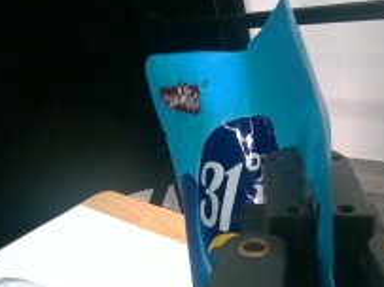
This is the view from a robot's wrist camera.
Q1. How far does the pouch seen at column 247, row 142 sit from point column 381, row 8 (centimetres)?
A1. About 90.1 centimetres.

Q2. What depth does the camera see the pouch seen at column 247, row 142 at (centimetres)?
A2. Roughly 14.8 centimetres from the viewpoint.

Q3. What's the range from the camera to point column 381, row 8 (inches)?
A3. It's about 34.9 inches away.

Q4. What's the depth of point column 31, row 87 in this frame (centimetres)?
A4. Approximately 138.0 centimetres.

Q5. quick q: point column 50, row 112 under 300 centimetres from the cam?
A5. Yes

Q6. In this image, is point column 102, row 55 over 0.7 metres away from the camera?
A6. Yes

